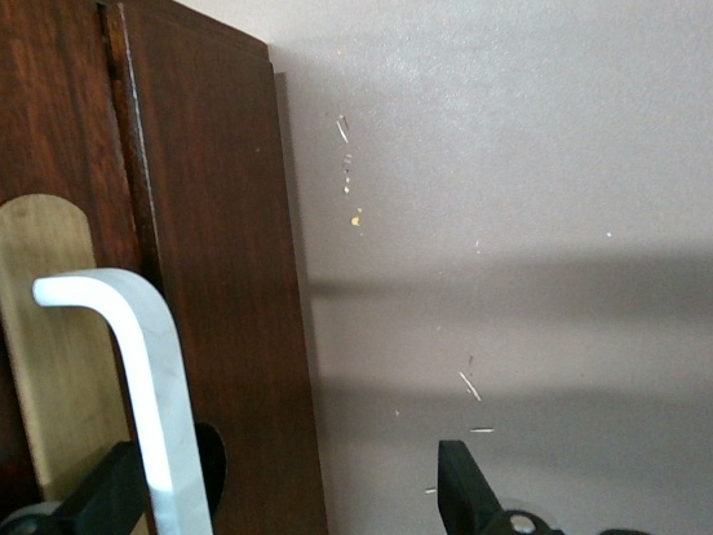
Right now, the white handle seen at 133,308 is 3.0 in from the gripper tips.
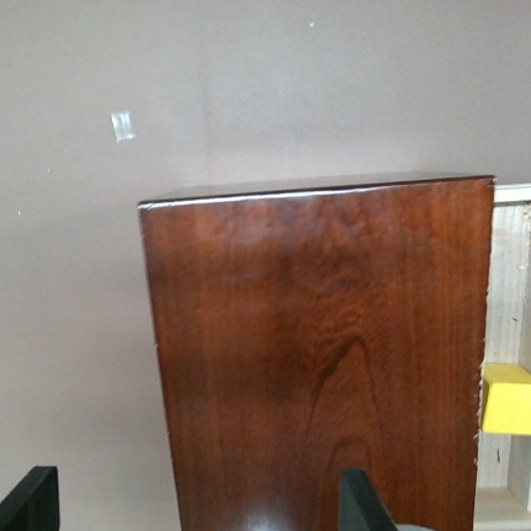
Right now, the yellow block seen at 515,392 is 14.3 in from the gripper tips.
